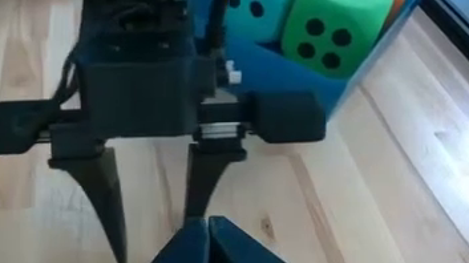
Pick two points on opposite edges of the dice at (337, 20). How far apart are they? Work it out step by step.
True size ≈ 8.0 cm
Endpoints: (294, 0), (375, 39)
Size in pixels = √((375 - 294)² + (39 - 0)²) = 90 px
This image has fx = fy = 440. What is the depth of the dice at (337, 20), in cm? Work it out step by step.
Depth = focal length · true size / size in pixels = 440 · 8.0 / 90 = 39.1 cm
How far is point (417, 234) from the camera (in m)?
0.32
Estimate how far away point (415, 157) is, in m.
0.37
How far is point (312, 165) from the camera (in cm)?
36.3
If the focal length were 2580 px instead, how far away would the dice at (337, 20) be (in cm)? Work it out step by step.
Depth = focal length · true size / size in pixels = 2580 · 8.0 / 90 = 229.3 cm
